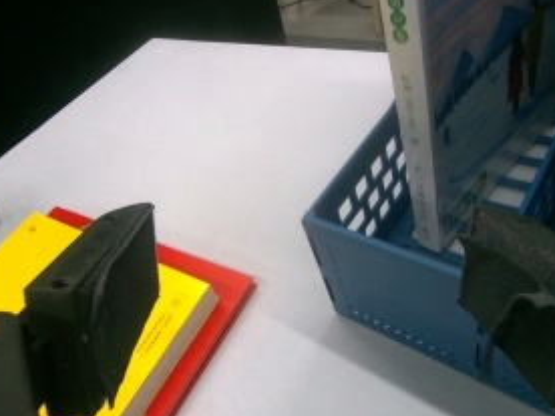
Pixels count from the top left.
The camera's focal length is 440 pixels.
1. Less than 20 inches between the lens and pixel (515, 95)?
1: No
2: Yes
2
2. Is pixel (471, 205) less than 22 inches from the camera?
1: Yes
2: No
1
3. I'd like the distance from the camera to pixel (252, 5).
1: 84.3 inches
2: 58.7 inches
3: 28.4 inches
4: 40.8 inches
2
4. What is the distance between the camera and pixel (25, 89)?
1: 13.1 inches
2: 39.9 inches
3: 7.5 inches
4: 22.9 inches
2
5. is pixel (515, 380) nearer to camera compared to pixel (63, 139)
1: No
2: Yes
2
